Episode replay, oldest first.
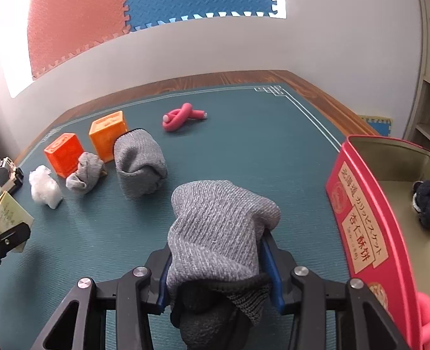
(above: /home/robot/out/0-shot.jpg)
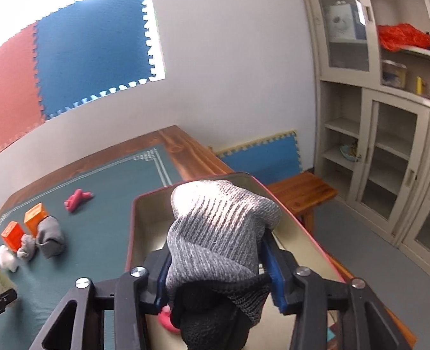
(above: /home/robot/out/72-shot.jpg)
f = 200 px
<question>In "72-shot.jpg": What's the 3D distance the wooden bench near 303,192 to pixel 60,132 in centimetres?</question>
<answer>112.8 centimeters</answer>
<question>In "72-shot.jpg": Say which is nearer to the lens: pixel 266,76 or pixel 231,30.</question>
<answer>pixel 231,30</answer>
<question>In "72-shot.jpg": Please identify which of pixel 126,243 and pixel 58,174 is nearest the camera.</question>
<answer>pixel 126,243</answer>
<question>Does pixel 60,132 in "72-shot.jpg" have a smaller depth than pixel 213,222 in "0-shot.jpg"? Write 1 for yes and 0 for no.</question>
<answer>0</answer>
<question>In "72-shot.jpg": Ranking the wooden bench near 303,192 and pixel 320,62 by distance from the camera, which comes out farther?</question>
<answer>pixel 320,62</answer>
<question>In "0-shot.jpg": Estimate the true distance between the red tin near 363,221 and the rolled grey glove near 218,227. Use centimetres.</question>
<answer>10.8 centimeters</answer>
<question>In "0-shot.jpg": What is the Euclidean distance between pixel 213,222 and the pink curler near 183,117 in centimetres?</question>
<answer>23.8 centimeters</answer>
